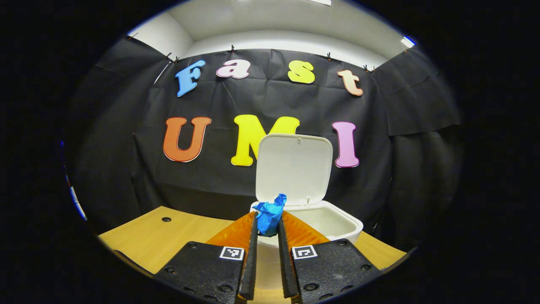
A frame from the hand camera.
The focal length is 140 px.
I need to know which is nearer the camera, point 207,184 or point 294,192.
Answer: Point 294,192.
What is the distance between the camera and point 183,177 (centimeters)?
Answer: 63.0 cm.
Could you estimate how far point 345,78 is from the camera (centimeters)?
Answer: 73.8 cm.
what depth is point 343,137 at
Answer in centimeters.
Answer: 70.8 cm.
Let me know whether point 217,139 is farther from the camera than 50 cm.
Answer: Yes.
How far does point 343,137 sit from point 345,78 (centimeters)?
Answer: 54.9 cm.
